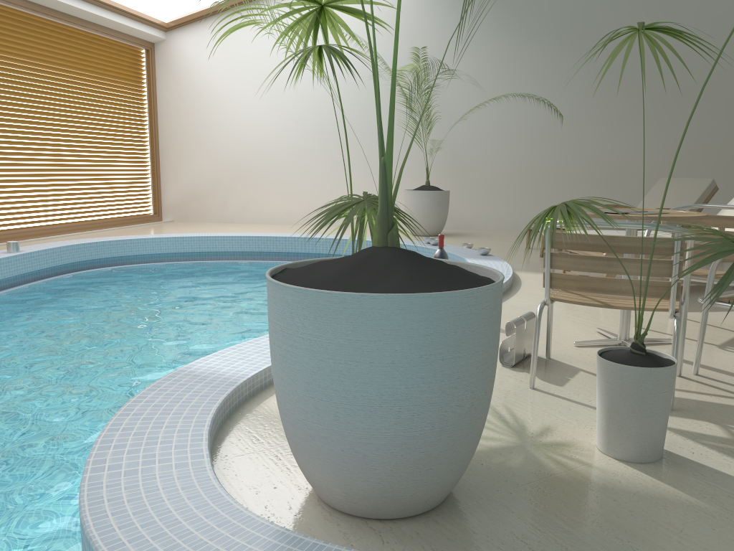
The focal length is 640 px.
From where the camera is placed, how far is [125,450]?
1936 millimetres

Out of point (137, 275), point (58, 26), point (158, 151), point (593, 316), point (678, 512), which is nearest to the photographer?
point (678, 512)

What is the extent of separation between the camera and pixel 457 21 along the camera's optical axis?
9500 millimetres

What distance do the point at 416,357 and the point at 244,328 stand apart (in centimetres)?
346

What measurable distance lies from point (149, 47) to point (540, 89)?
6422 millimetres

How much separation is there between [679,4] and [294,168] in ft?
20.0

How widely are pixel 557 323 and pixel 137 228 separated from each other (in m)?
7.66

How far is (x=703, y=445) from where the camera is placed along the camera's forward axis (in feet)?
7.19

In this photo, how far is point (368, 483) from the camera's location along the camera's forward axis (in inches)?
63.2

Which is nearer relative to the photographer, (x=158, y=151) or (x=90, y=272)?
(x=90, y=272)

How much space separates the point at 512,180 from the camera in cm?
966

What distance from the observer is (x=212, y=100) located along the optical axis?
10.7 metres

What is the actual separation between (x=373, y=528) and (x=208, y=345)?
2871mm

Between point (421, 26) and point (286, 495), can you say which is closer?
point (286, 495)

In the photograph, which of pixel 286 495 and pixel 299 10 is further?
pixel 299 10

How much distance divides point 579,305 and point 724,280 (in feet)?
9.26

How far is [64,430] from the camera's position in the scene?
2901 millimetres

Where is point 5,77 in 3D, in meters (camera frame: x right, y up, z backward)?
(-4.62, 2.53, -8.13)

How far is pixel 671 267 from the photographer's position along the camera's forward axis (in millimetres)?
2525

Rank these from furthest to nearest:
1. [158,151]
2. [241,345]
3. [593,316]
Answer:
[158,151] > [593,316] > [241,345]

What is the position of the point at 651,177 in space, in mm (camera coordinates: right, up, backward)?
(4105, 1413, -9181)

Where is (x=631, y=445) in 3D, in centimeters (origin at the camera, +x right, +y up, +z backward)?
(85, -54, -204)

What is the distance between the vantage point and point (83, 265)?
24.3 feet
